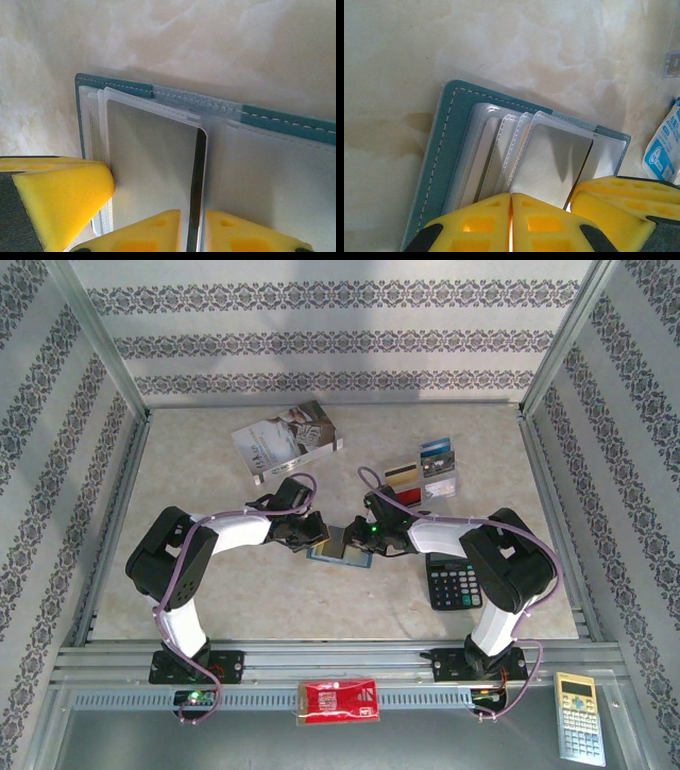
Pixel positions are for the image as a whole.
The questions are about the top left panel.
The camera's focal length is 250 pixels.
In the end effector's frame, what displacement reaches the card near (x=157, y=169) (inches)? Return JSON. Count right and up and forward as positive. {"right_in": -0.6, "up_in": 0.3, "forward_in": 0.9}
